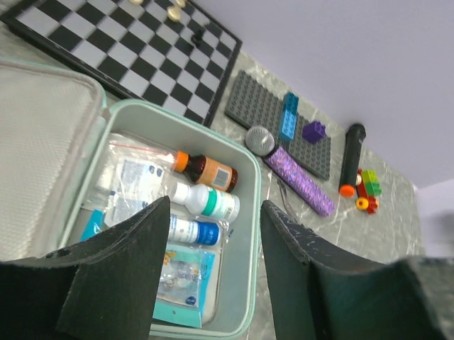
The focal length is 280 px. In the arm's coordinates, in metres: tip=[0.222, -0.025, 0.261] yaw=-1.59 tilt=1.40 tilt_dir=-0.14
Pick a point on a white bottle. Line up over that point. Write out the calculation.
White bottle: at (207, 200)
Where the gripper would land: (109, 260)
Offset right in the image ~ 0.108 m
Offset up in the image ~ 0.089 m
Image right, in the arm's axes = (cos(yaw), sin(yaw)) = (cos(-1.59), sin(-1.59)) = (-0.019, -1.000)
Image up, in the arm's axes = (-sin(yaw), cos(yaw)) = (1.000, -0.019)
Move = offset right * image right + offset up * image up = 0.108 * (-0.019, -1.000) + 0.089 * (1.000, -0.019) = (0.087, -0.110) m
Goal = tip + move = (0.222, -0.025) + (0.087, -0.110) = (0.309, -0.135) m
Distance to move = sqrt(0.087**2 + (-0.110)**2) = 0.140 m
Lined up before the move (within 0.02 m)? 0.140 >= 0.02, so no
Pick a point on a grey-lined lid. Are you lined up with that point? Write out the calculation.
Grey-lined lid: at (42, 148)
Where the gripper would land: (109, 260)
Offset right in the image ~ -0.094 m
Offset up in the image ~ 0.089 m
Image right, in the arm's axes = (cos(yaw), sin(yaw)) = (cos(-1.59), sin(-1.59)) = (-0.019, -1.000)
Image up, in the arm's axes = (-sin(yaw), cos(yaw)) = (1.000, -0.019)
Move = offset right * image right + offset up * image up = -0.094 * (-0.019, -1.000) + 0.089 * (1.000, -0.019) = (0.091, 0.092) m
Goal = tip + move = (0.222, -0.025) + (0.091, 0.092) = (0.313, 0.067) m
Distance to move = sqrt(0.091**2 + 0.092**2) = 0.129 m
Lined up (within 0.02 m)? 0.129 >= 0.02, so no
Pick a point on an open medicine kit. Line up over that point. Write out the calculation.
Open medicine kit: at (242, 248)
Where the gripper would land: (109, 260)
Offset right in the image ~ 0.160 m
Offset up in the image ~ 0.028 m
Image right, in the arm's axes = (cos(yaw), sin(yaw)) = (cos(-1.59), sin(-1.59)) = (-0.019, -1.000)
Image up, in the arm's axes = (-sin(yaw), cos(yaw)) = (1.000, -0.019)
Move = offset right * image right + offset up * image up = 0.160 * (-0.019, -1.000) + 0.028 * (1.000, -0.019) = (0.025, -0.161) m
Goal = tip + move = (0.222, -0.025) + (0.025, -0.161) = (0.247, -0.186) m
Distance to move = sqrt(0.025**2 + (-0.161)**2) = 0.163 m
Lined up before the move (within 0.02 m)? 0.163 >= 0.02, so no
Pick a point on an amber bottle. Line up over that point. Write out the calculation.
Amber bottle: at (211, 170)
Where the gripper would land: (109, 260)
Offset right in the image ~ 0.112 m
Offset up in the image ~ 0.136 m
Image right, in the arm's axes = (cos(yaw), sin(yaw)) = (cos(-1.59), sin(-1.59)) = (-0.019, -1.000)
Image up, in the arm's axes = (-sin(yaw), cos(yaw)) = (1.000, -0.019)
Move = offset right * image right + offset up * image up = 0.112 * (-0.019, -1.000) + 0.136 * (1.000, -0.019) = (0.134, -0.115) m
Goal = tip + move = (0.222, -0.025) + (0.134, -0.115) = (0.356, -0.140) m
Distance to move = sqrt(0.134**2 + (-0.115)**2) = 0.177 m
Lined up before the move (within 0.02 m)? 0.177 >= 0.02, so no
